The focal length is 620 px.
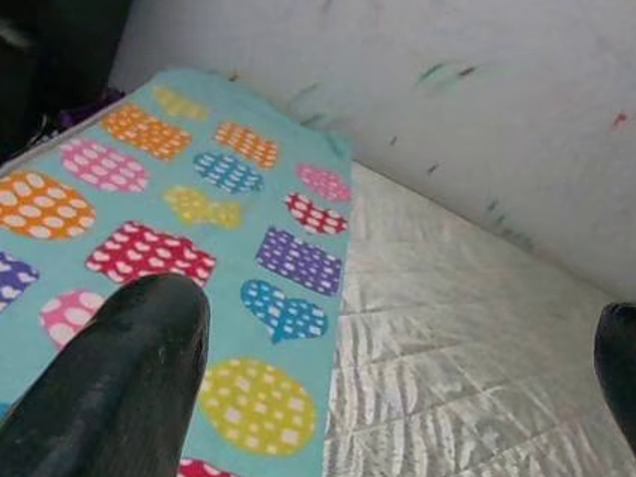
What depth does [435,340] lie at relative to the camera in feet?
2.894

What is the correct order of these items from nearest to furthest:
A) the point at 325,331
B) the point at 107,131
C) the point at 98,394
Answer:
the point at 98,394, the point at 325,331, the point at 107,131

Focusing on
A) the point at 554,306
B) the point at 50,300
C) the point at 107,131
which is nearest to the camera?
the point at 50,300

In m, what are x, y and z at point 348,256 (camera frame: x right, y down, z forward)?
(0.050, 0.030, 0.979)

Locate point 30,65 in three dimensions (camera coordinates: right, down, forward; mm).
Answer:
(-480, -289, 1086)

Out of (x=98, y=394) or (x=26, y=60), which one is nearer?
(x=98, y=394)

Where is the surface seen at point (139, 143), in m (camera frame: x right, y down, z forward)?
(-0.265, -0.140, 0.947)

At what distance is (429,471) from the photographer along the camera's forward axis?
637 mm

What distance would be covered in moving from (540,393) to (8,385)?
0.718 metres

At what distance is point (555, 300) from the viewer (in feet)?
4.162

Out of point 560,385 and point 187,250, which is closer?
point 187,250

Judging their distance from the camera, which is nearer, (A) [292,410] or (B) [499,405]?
(A) [292,410]

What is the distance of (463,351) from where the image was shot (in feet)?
2.933

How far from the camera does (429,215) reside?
4.384ft

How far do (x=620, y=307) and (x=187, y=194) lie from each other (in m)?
0.837

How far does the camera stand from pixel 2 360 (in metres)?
0.519

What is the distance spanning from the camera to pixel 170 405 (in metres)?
0.082

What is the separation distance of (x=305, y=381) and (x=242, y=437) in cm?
12.5

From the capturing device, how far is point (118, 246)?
2.370 feet

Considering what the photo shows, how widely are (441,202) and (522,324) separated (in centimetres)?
45.3

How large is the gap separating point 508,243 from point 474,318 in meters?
0.497

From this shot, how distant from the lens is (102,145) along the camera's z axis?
35.12 inches

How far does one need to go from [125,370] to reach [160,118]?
103.4 cm
